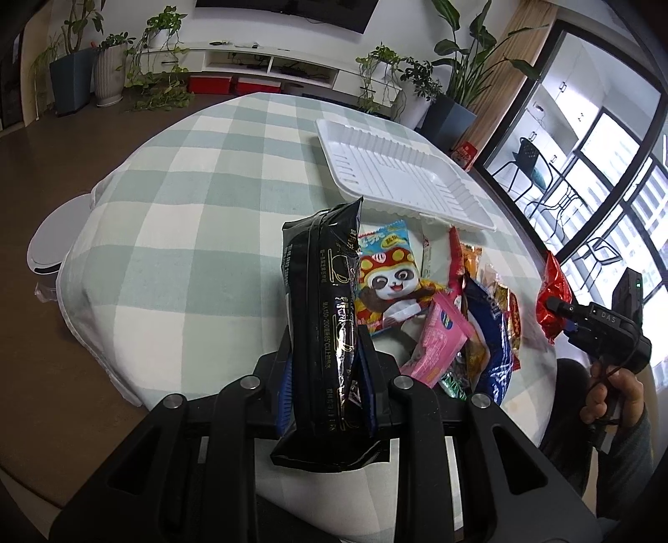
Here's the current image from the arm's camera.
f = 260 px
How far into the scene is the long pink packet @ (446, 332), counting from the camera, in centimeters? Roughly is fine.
16 cm

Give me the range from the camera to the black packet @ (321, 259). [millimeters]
117 mm

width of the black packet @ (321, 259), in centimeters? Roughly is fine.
3 cm

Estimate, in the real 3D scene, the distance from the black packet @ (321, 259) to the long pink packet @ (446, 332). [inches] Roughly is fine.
4 in

